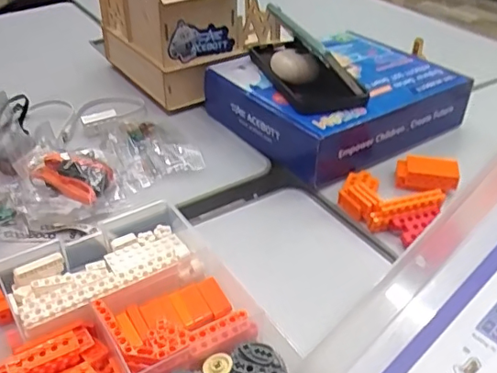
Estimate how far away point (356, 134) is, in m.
0.58
